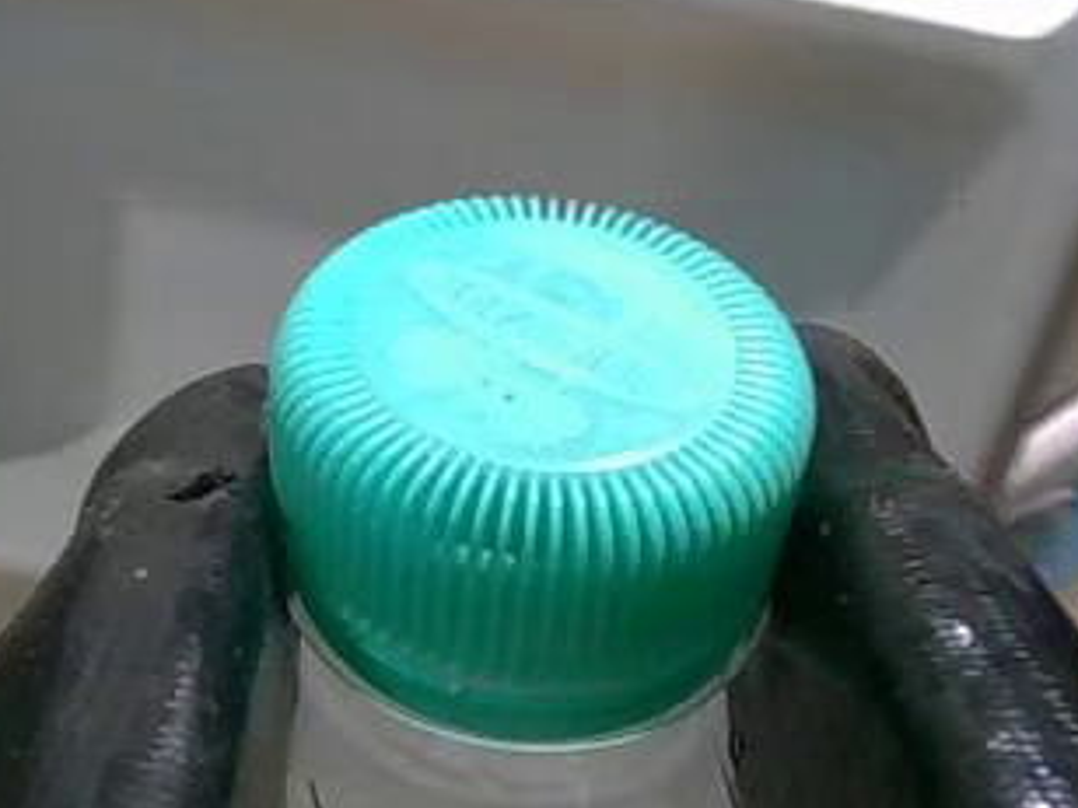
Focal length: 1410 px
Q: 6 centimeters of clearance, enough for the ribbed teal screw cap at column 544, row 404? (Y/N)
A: Y
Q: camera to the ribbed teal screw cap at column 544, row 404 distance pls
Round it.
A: It's about 7 centimeters away.
